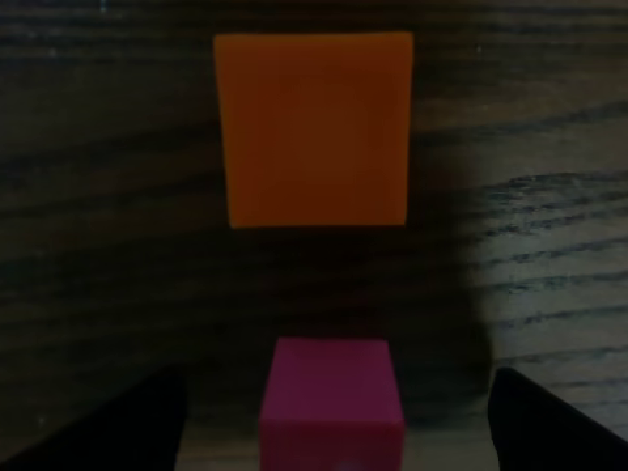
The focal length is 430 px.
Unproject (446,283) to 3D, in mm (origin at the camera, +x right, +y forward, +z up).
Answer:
(29, 92, -11)

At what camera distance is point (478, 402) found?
0.334ft

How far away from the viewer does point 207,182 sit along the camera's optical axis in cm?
8.7

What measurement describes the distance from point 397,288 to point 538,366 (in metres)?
0.04

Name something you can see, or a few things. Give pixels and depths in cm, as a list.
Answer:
- magenta cube (330, 399): 7.9 cm
- orange cube (313, 127): 5.7 cm

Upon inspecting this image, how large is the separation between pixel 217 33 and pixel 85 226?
4.8 centimetres

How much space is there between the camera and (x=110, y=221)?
9.1cm

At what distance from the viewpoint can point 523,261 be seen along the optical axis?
9.0 centimetres

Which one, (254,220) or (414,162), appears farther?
(414,162)

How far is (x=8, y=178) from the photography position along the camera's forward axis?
88 millimetres

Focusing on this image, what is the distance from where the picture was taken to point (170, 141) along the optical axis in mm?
85

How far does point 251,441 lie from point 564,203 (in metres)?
0.09

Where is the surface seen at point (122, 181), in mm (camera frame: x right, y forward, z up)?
(-39, 87, 11)

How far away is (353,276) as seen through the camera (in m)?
0.09

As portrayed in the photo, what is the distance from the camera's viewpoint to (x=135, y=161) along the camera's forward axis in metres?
0.09

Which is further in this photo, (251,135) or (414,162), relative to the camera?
(414,162)
